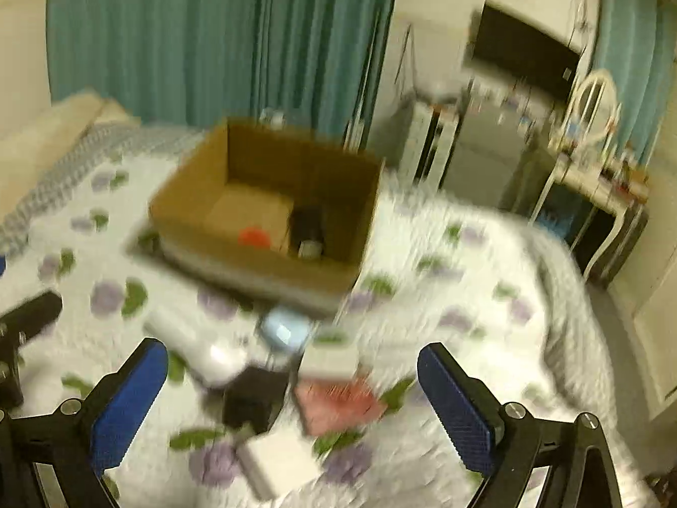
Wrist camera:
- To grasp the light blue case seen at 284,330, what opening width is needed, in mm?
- It's about 54 mm across.
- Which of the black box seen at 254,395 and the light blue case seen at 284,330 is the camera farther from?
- The light blue case.
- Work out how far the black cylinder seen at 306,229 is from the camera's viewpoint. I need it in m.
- That's 0.416 m.
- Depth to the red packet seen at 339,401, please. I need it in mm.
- 258 mm or so.
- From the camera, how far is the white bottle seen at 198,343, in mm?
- That's 263 mm.
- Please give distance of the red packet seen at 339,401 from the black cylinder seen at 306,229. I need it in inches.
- It's about 9.1 in.
